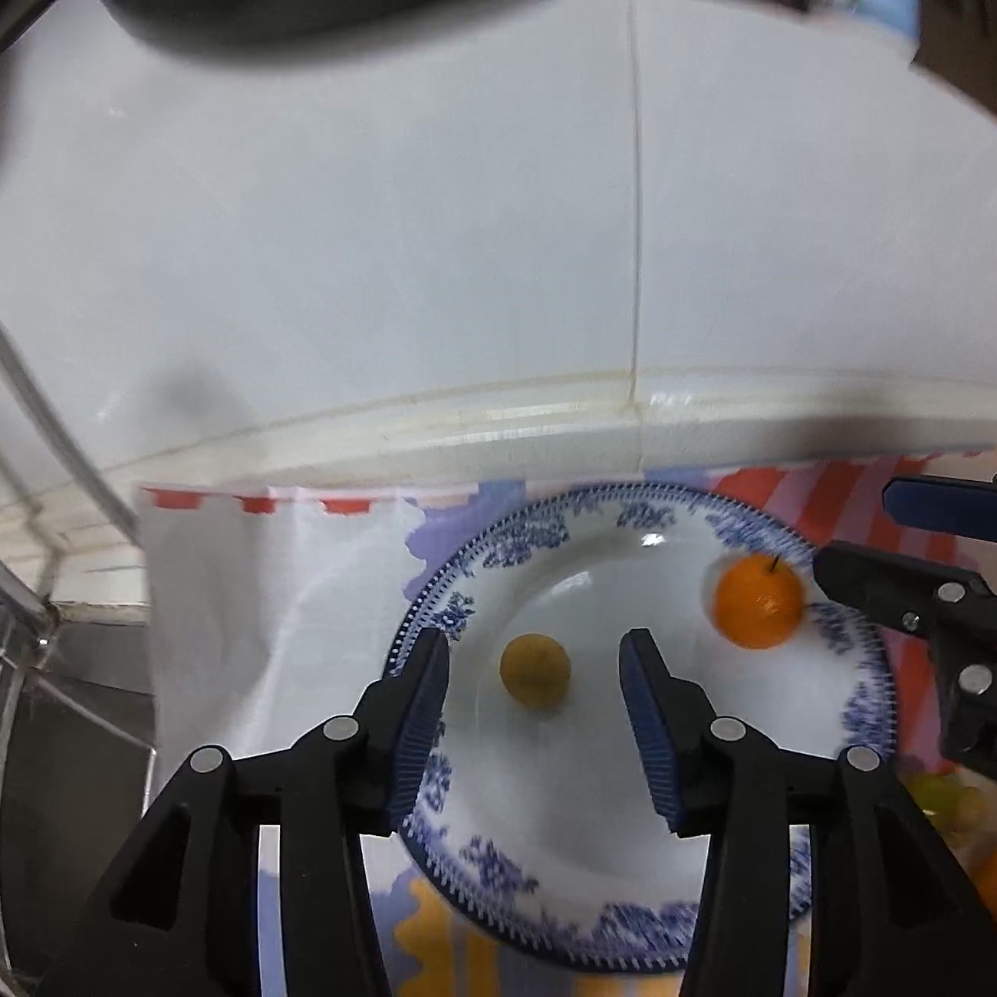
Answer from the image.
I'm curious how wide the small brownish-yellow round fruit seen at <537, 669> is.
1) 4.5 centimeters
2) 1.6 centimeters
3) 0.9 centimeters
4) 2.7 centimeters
4
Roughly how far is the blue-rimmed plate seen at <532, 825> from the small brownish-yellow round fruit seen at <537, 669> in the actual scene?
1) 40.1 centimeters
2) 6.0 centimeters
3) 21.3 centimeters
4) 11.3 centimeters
2
